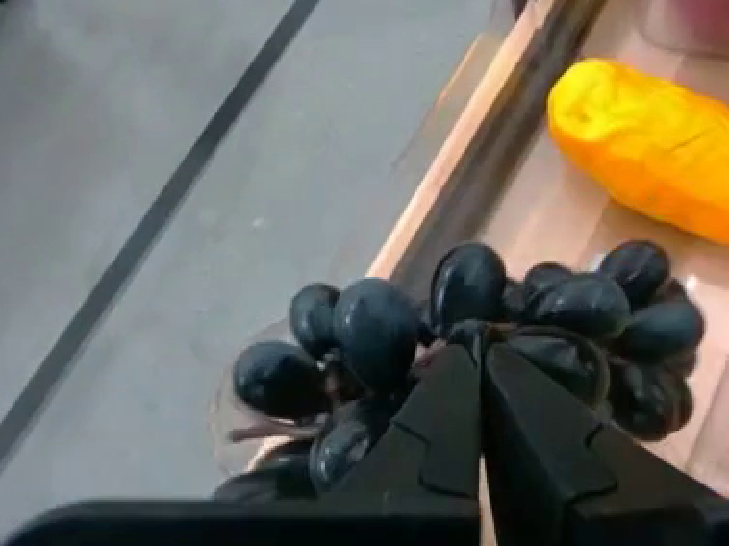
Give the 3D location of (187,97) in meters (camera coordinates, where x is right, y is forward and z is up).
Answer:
(-0.488, 1.772, 0.490)

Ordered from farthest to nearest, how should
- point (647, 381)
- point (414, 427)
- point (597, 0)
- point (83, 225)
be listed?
point (83, 225) > point (597, 0) > point (647, 381) > point (414, 427)

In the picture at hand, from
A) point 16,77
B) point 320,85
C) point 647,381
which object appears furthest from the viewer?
point 16,77

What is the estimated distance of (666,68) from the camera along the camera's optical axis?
299 millimetres

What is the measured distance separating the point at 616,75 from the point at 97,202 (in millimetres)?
1710

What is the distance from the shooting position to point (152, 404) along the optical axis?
1.419 m

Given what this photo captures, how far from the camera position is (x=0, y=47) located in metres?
2.229

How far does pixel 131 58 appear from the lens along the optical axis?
1938mm

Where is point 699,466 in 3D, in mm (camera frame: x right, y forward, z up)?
(131, 233, -76)

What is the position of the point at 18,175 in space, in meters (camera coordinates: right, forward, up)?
(-1.020, 1.931, 0.289)

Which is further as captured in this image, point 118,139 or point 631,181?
point 118,139

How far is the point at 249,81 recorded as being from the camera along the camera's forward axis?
1699 mm

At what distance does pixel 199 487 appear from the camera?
1.289 m

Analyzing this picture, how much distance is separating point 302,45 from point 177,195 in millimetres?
514

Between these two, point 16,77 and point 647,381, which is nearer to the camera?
point 647,381

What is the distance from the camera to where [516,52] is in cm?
31.9

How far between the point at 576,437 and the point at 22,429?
1.731 meters

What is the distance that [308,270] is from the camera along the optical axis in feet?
4.521

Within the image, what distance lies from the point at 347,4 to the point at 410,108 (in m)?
0.438

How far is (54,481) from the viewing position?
1.450 meters

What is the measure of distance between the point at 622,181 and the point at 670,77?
0.285 ft

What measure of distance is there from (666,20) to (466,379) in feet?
0.940

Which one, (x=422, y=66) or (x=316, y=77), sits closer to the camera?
(x=422, y=66)
